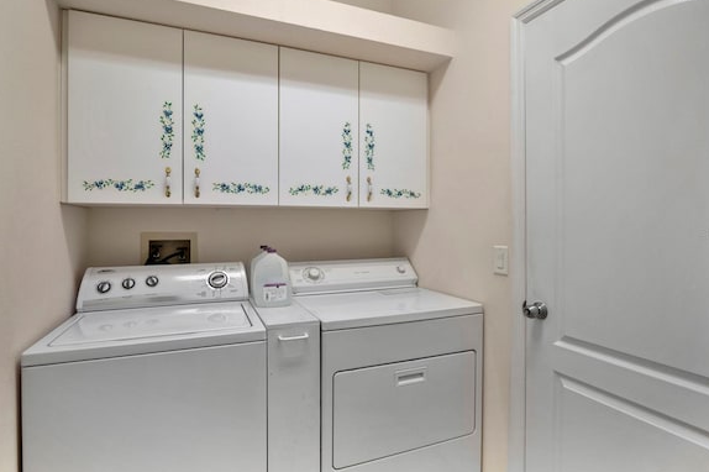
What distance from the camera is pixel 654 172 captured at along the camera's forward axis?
103 cm

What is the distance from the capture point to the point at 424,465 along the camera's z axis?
1.54 m

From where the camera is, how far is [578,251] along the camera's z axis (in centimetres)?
124

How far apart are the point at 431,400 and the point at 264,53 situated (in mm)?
1711

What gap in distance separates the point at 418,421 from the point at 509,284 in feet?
2.24

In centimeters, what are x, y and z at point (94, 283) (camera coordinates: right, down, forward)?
(-112, 20, 155)

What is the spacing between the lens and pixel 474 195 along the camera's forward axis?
1.69 m

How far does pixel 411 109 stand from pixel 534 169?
32.8 inches

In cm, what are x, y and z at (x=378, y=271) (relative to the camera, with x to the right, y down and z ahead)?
(14, 20, 210)

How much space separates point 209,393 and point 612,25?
68.3 inches

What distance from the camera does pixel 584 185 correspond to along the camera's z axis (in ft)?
3.98

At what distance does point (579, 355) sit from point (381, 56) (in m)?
1.57

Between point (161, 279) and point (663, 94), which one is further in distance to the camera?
point (161, 279)

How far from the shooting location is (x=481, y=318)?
1652mm

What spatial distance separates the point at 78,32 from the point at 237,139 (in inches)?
27.1

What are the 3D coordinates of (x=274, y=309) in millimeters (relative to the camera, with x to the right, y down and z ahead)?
(-345, 317, 1573)

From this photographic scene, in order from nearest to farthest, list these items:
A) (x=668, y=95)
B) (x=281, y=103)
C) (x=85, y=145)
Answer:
1. (x=668, y=95)
2. (x=85, y=145)
3. (x=281, y=103)

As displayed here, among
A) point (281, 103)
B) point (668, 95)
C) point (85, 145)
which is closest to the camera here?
point (668, 95)

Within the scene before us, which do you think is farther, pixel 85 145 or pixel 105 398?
pixel 85 145

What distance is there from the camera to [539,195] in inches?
53.9

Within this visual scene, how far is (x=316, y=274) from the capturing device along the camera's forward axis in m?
1.95

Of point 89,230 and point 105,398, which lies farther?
point 89,230

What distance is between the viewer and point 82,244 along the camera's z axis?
165 cm
